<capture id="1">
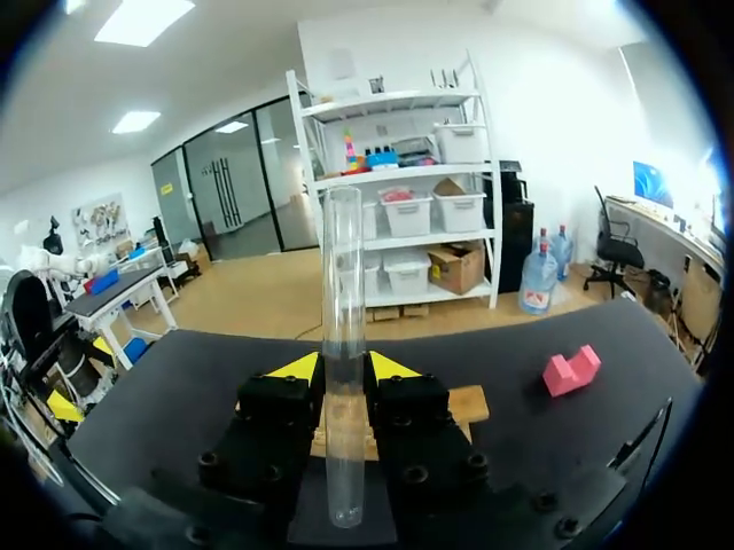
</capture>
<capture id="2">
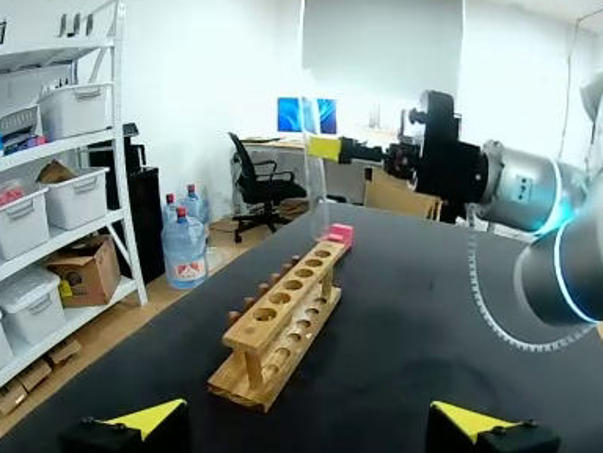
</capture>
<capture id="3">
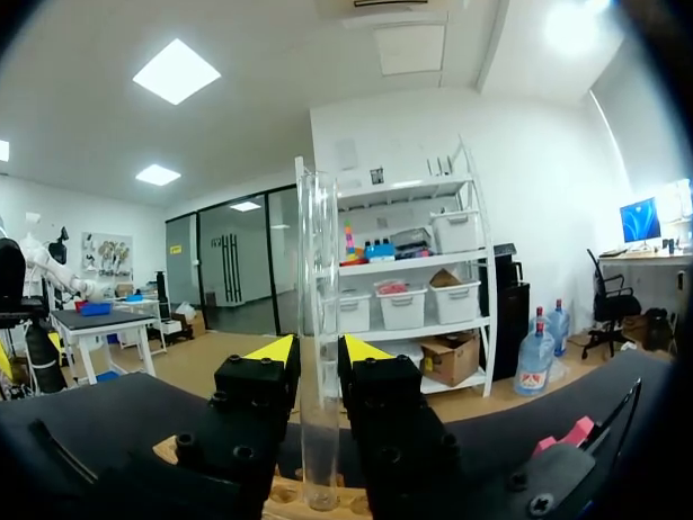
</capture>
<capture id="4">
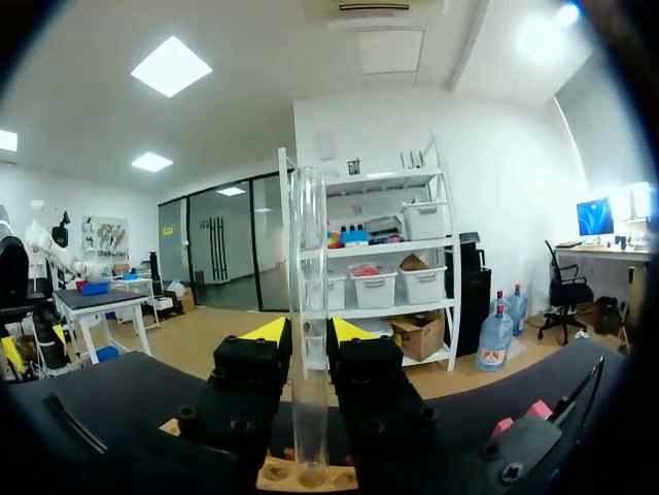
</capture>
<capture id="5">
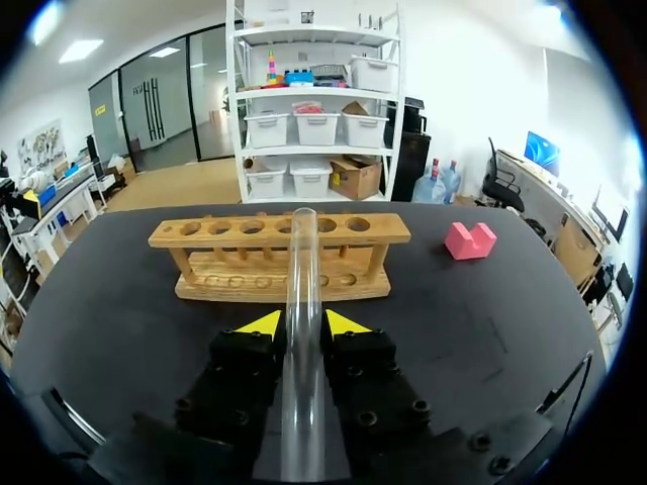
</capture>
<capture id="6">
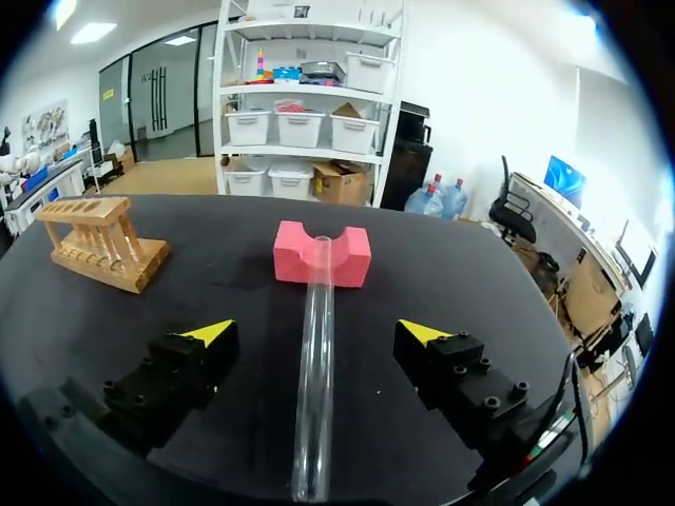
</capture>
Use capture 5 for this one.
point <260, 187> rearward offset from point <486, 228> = 1.30 meters.
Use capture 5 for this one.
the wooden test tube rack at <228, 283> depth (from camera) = 0.22 meters.
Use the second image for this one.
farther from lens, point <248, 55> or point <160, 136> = Point <248, 55>.
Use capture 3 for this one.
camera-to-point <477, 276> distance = 1.70 meters.
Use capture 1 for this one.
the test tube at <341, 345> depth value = 0.09 meters.
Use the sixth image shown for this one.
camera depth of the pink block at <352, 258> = 0.18 meters.
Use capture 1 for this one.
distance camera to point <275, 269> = 2.99 meters.
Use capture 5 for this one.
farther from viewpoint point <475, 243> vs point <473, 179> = Point <473, 179>.
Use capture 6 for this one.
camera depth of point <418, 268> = 0.23 meters.
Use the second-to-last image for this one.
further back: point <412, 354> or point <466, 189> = Point <466, 189>.
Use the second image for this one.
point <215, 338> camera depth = 0.38 meters.
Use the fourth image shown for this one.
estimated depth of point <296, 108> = 2.01 meters.
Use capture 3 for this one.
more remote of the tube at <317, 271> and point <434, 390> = Point <434, 390>.
